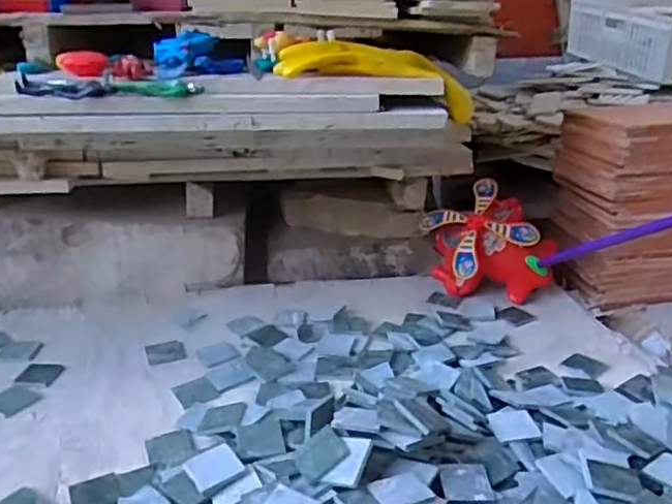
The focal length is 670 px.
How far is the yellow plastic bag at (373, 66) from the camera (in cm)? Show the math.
Edge pixels: (278, 52), (473, 104)
Physical size ≈ 28.8 cm
Apparent size = √((473 − 278)² + (104 − 52)²) = 202 px
Depth = focal length × physical size ÷ apparent size = 670 × 28.8 ÷ 202 = 95.5 cm
